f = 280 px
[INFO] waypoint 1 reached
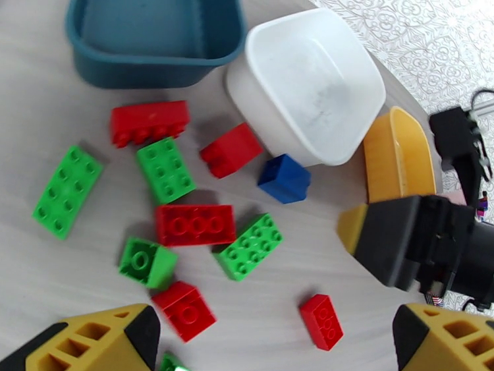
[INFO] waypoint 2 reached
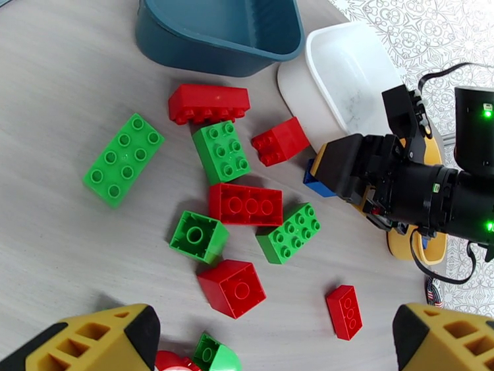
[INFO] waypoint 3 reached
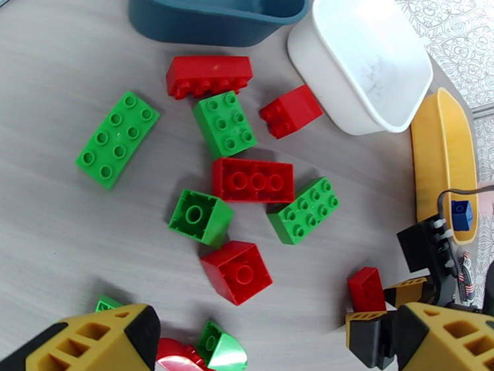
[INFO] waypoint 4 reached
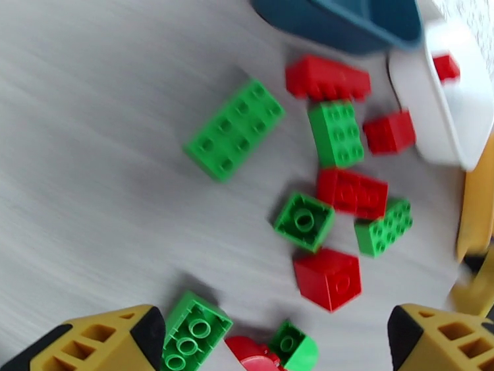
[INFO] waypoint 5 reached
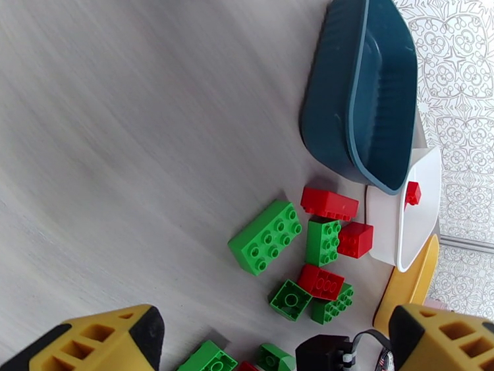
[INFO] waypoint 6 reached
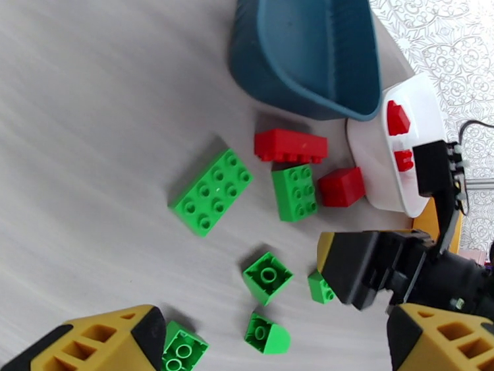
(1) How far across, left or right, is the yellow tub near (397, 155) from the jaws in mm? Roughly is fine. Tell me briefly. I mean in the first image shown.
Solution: Roughly 180 mm right.
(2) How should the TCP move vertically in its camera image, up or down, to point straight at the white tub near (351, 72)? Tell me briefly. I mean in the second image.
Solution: The answer is up.
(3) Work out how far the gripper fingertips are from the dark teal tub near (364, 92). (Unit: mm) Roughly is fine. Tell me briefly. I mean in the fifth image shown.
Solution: Roughly 340 mm.
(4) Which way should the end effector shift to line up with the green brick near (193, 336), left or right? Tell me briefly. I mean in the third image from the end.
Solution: It's left for the green brick near (193, 336).
